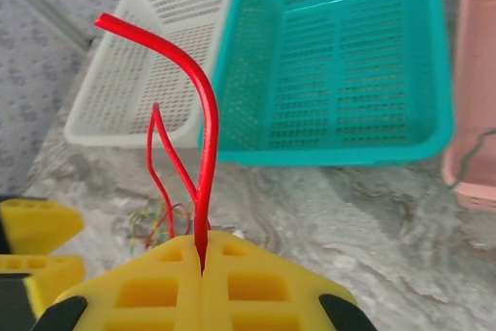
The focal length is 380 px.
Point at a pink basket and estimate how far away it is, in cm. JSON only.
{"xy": [479, 62], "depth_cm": 43.0}
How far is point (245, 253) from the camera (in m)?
0.079
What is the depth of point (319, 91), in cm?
52.3
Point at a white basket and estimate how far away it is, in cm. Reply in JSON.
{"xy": [180, 5], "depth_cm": 73.8}
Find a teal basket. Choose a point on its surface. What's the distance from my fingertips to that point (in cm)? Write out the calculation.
Where the fingertips would meet: pixel (201, 253), depth ≈ 9.3 cm
Teal basket: pixel (334, 69), depth ≈ 52.9 cm
Forward = object depth - fingertip depth = 52.9 - 9.3 = 43.6 cm
Right of the fingertips ≈ 19.2 cm
Down from the fingertips ≈ -9.4 cm
Straight-line distance = √(forward² + right² + down²) = √(43.6² + 19.2² + (-9.4)²) = 48.6 cm
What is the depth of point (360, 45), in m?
0.525
